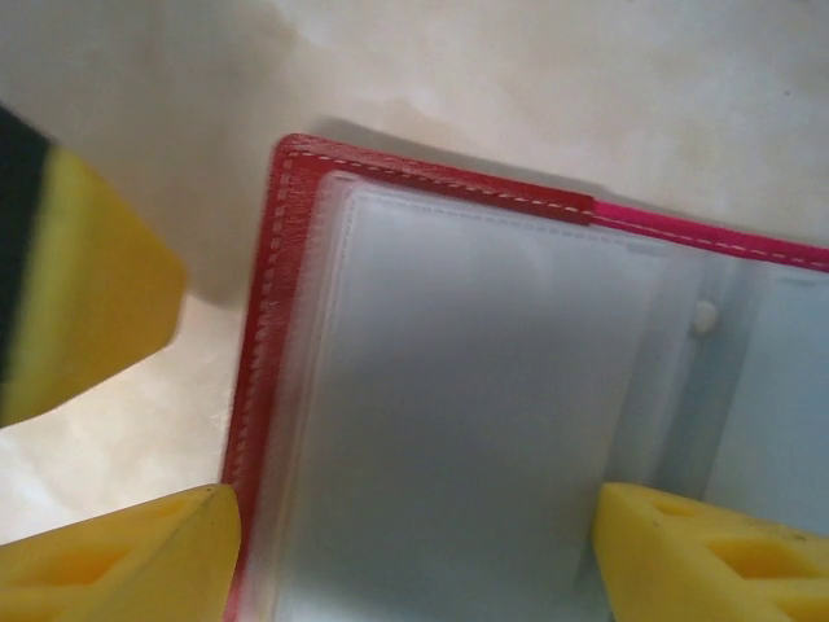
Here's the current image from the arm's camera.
From the hand camera's perspective, the wallet is offset from the gripper centerline by 2.5 cm up.
Measured left/right from the fingertips, the wallet sits 1.1 cm right.
Along the tool axis, the wallet sits beyond the tool tip by 1.5 cm.
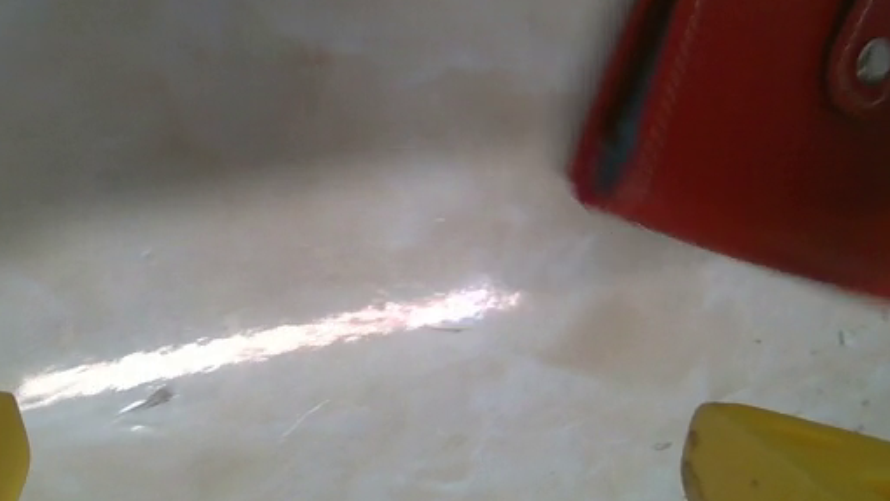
From the hand camera's perspective, the wallet is offset from the gripper centerline by 1.6 cm up.
Measured left/right from the fingertips, the wallet sits 8.7 cm right.
Along the tool axis, the wallet sits beyond the tool tip by 7.2 cm.
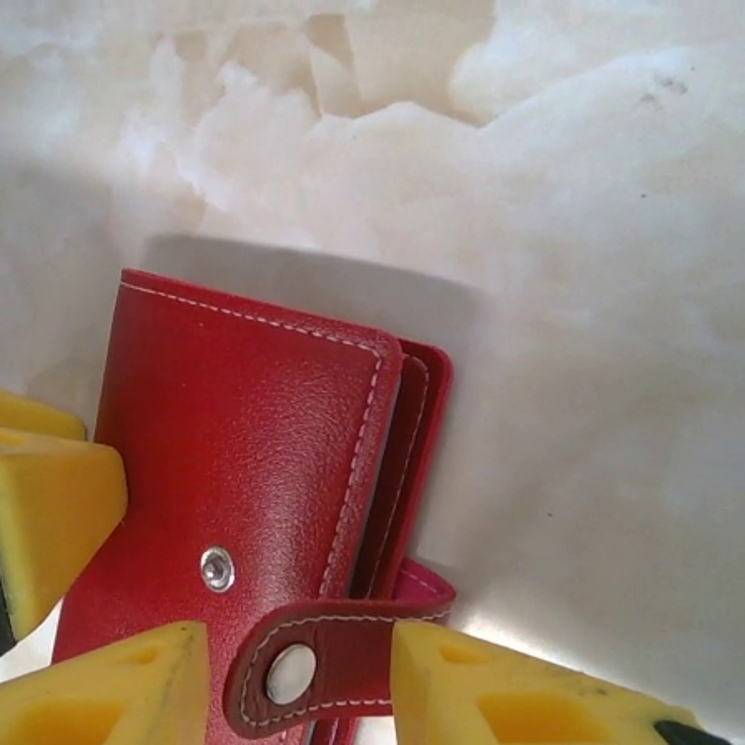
From the hand camera's perspective, the card holder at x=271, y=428 is offset from the gripper centerline by 1.6 cm up.
Measured left/right from the fingertips, the card holder sits 0.5 cm left.
Along the tool axis, the card holder sits beyond the tool tip by 3.9 cm.
